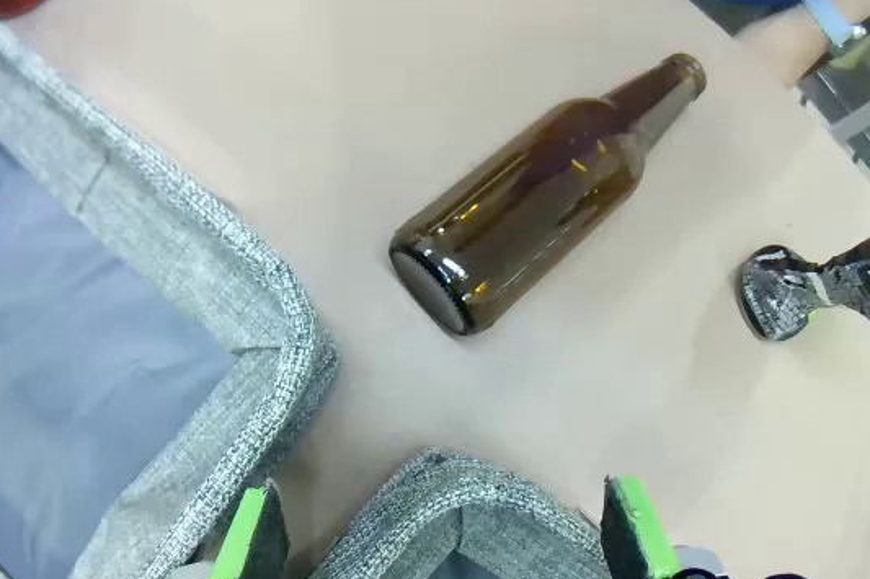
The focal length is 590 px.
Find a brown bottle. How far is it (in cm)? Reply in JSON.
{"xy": [495, 234], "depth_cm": 22.5}
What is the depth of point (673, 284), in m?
0.29
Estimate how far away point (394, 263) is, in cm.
24.9
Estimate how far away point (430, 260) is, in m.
0.22
